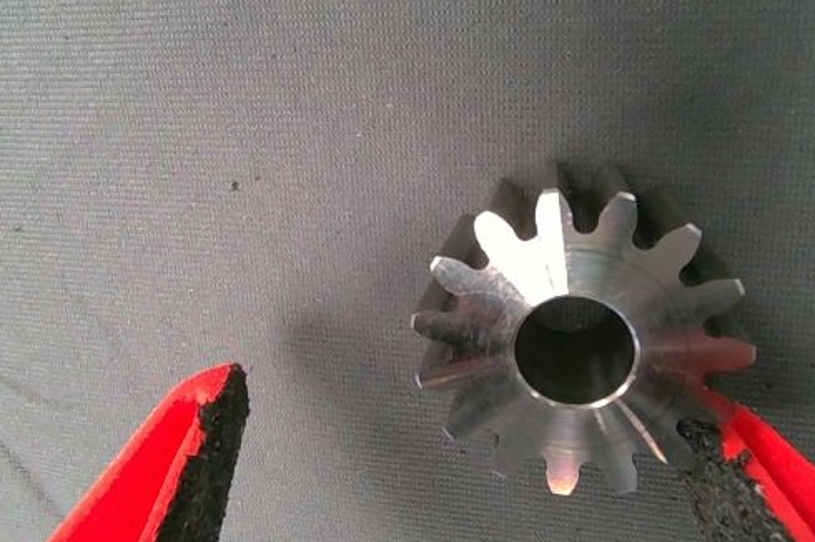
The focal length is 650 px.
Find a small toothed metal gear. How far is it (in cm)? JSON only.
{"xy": [576, 348], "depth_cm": 9.4}
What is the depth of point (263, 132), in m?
0.106
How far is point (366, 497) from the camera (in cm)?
12.2
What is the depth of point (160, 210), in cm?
11.5
